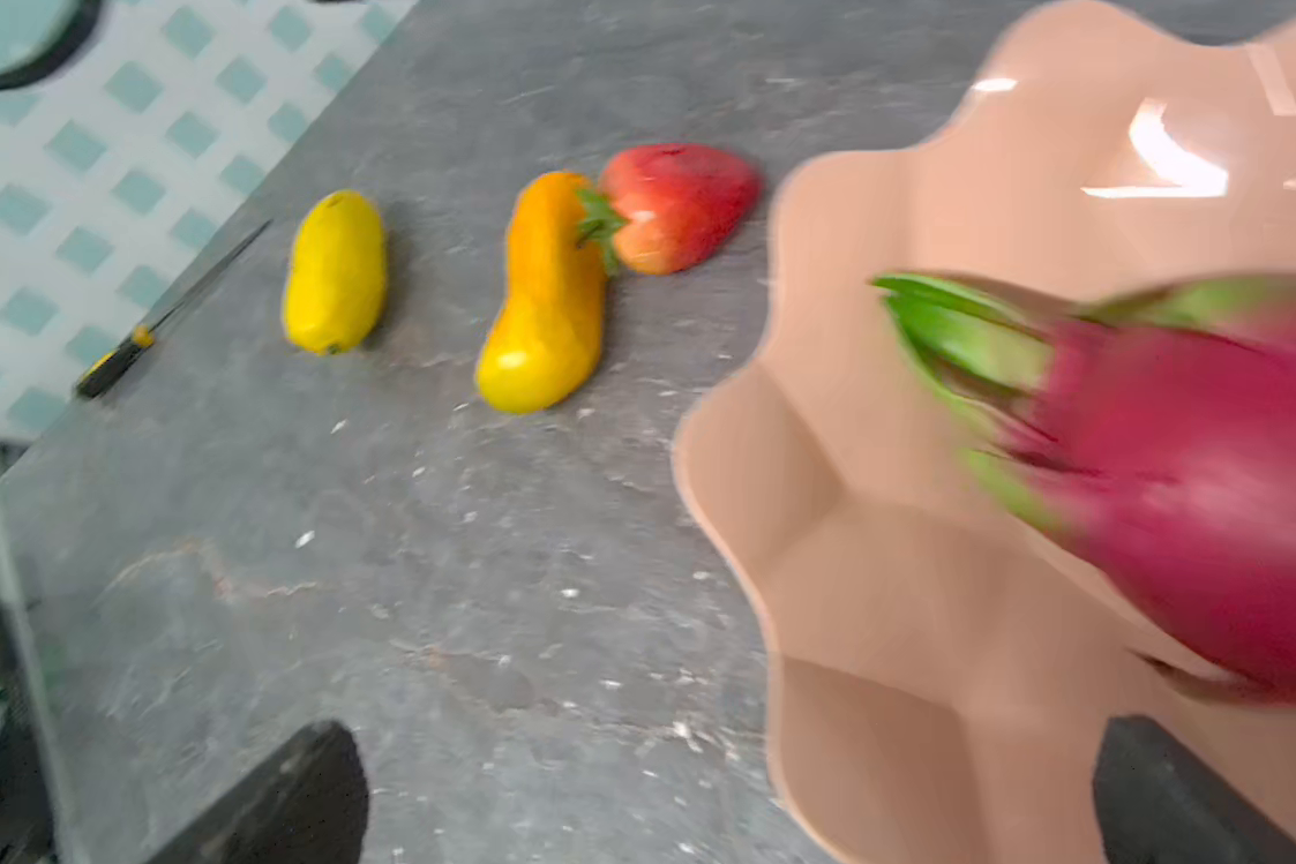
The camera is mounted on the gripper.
The gripper's maximum opening is 3.7 cm. Is the strawberry at (674, 198) too wide to go between the fingers? True or false?
=> True
Horizontal direction for moving the yellow oblong fruit at (336, 270) to the strawberry at (674, 198)? (left/right)
=> Right
